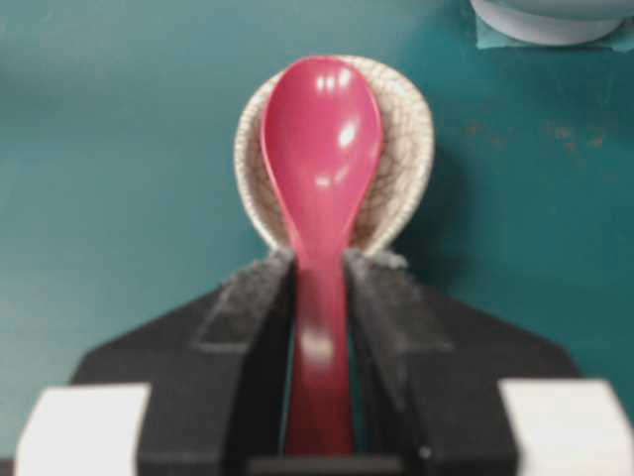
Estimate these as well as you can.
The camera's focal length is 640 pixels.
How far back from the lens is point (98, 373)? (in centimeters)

approx. 8cm

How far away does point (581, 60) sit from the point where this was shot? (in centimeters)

approx. 26cm

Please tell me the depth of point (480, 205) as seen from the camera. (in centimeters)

approx. 22cm

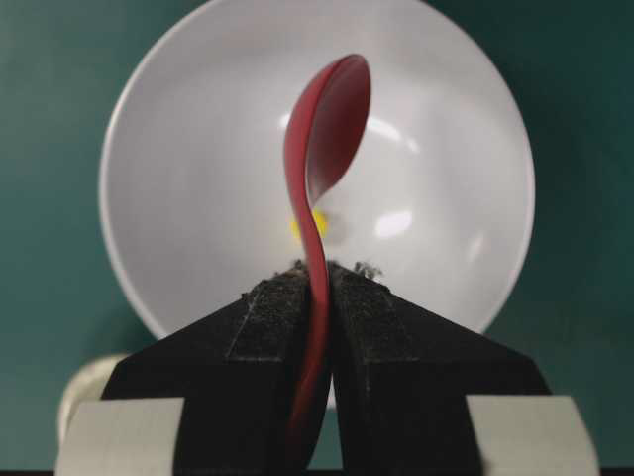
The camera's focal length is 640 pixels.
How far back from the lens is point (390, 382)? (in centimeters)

approx. 8cm

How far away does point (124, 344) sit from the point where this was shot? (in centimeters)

approx. 31cm

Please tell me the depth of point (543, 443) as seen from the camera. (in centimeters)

approx. 7cm

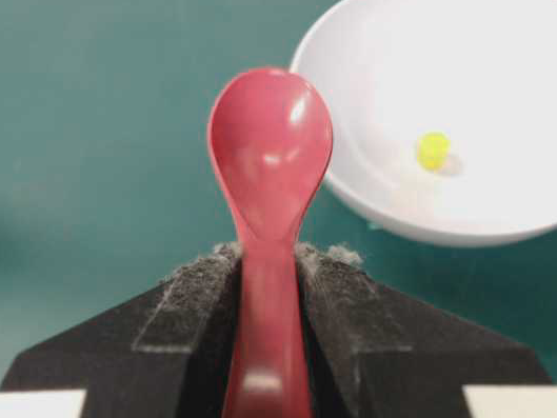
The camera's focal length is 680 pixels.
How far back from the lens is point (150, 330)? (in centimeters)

approx. 10cm

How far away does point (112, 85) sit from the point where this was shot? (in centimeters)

approx. 41cm

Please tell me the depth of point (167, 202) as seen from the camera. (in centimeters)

approx. 36cm

